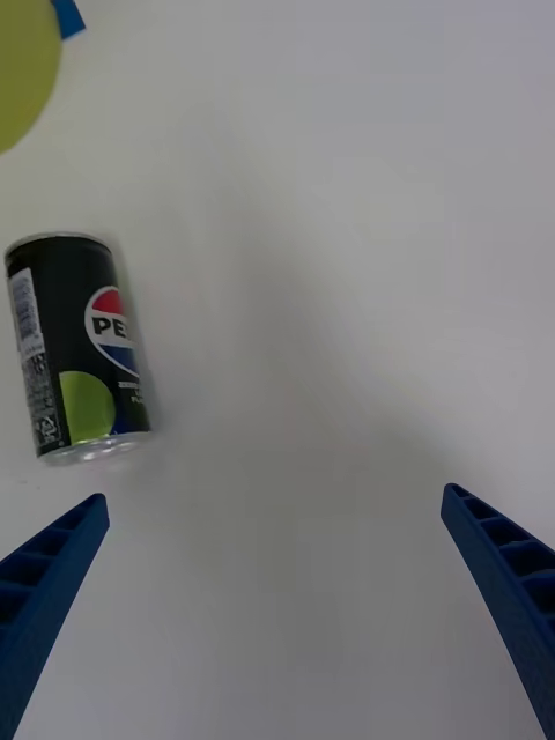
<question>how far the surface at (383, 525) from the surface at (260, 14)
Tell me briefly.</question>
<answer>30.4 centimetres</answer>
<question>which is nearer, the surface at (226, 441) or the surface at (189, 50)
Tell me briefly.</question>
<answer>The surface at (226, 441), it seems.</answer>
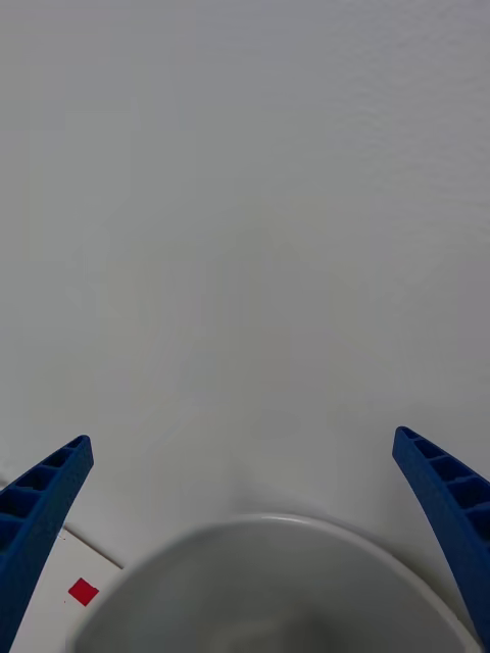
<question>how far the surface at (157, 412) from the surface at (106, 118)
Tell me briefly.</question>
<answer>19.4 centimetres</answer>
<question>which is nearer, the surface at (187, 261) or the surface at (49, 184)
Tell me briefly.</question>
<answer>The surface at (187, 261), it seems.</answer>
